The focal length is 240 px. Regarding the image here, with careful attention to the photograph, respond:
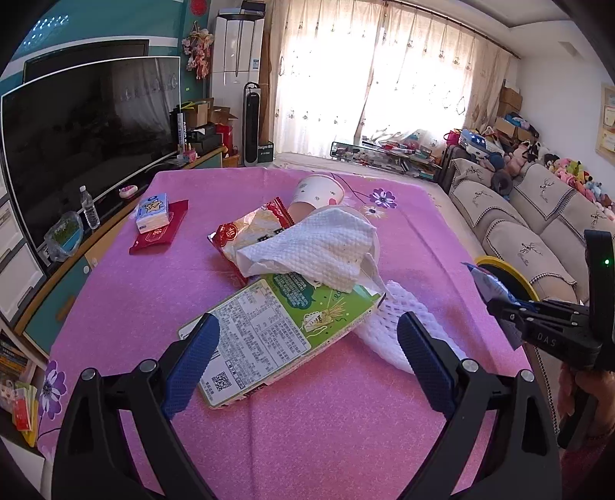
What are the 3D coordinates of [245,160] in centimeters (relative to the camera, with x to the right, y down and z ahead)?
(-62.7, -96.8, 228.2)

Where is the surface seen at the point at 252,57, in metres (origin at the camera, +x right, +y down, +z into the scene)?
(-0.539, -2.003, 1.750)

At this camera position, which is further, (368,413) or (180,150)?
(180,150)

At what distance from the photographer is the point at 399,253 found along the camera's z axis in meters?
0.334

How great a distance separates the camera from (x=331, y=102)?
2332 mm

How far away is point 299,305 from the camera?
0.184 m

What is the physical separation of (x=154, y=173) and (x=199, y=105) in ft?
2.283

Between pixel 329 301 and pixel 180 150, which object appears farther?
pixel 180 150

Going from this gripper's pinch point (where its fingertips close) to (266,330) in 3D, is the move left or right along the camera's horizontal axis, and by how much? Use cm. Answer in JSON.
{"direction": "left", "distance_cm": 3.0}

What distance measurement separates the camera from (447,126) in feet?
7.086

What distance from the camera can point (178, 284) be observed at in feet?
0.814

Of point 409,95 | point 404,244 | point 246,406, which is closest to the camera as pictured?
point 246,406

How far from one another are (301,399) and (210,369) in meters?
0.078

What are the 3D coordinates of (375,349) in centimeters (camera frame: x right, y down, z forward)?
(6.4, 8.7, 19.7)

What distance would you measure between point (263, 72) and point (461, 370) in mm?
2888

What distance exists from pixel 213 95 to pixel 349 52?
155.8 cm

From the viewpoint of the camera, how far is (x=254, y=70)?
1.859m

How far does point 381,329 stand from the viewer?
0.213 m

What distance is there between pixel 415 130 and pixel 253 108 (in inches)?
73.58

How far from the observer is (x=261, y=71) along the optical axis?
78.51 inches

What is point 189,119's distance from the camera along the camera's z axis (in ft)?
5.033

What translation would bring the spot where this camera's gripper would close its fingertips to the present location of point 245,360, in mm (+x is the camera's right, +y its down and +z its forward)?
(-45, 46, 32)

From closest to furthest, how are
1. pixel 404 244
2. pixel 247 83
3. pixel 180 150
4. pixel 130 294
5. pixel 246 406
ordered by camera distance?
pixel 246 406, pixel 130 294, pixel 404 244, pixel 180 150, pixel 247 83

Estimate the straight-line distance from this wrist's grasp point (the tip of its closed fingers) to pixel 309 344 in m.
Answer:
0.050

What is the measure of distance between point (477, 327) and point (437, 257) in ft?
0.444

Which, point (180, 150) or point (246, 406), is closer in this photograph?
point (246, 406)

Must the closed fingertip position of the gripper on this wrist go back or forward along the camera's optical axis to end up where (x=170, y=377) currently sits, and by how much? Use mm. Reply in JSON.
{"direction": "back", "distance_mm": 68}
